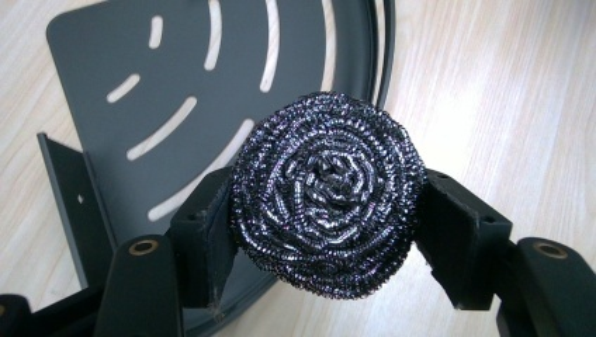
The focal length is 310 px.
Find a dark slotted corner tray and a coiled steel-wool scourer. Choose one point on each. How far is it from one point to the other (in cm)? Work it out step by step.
Dark slotted corner tray: pixel (108, 187), depth ~ 18.5 cm
Coiled steel-wool scourer: pixel (329, 172), depth ~ 8.2 cm
Difference across the image ~ 12.4 cm
Depth difference = 18.5 - 8.2 = 10.3 cm
Distance = sqrt(difference across the image**2 + depth difference**2) = sqrt(12.4**2 + 10.3**2) = 16.1 cm
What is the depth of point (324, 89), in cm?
20.8
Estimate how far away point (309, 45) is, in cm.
21.4
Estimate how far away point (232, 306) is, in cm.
17.2
